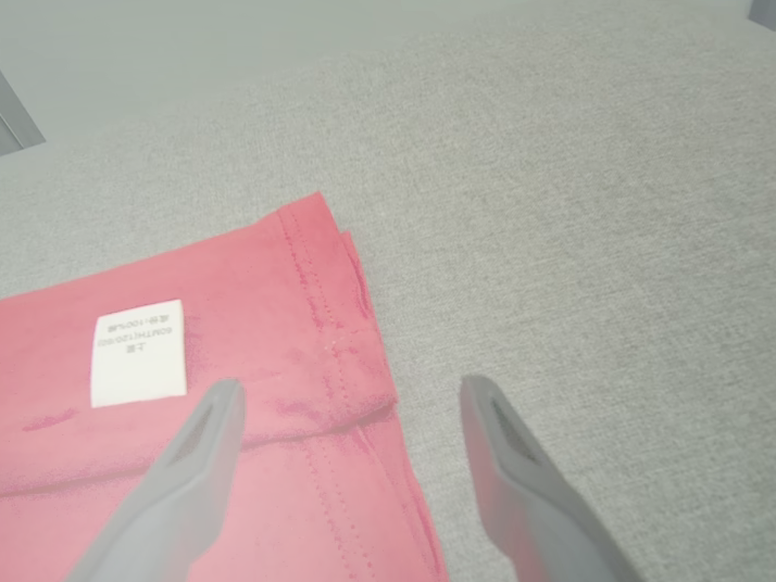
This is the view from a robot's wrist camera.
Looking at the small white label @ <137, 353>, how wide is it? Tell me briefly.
In reality, the small white label @ <137, 353> is 2.7 cm wide.

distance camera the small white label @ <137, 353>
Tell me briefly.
The camera is separated from the small white label @ <137, 353> by 15.5 cm.

